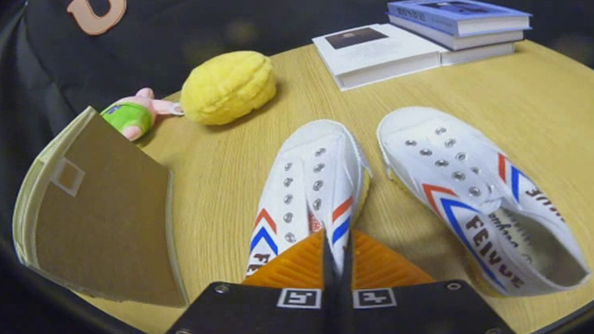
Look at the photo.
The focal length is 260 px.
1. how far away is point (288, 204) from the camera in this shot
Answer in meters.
0.169 m.
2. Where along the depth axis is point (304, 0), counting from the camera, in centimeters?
Roughly 46.8 cm from the viewpoint.
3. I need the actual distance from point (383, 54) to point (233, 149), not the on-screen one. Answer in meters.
About 0.233 m, straight-line.
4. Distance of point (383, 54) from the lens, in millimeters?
302 mm, roughly.
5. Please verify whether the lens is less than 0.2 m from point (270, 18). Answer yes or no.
no
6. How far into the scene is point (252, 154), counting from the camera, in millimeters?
Depth: 272 mm.
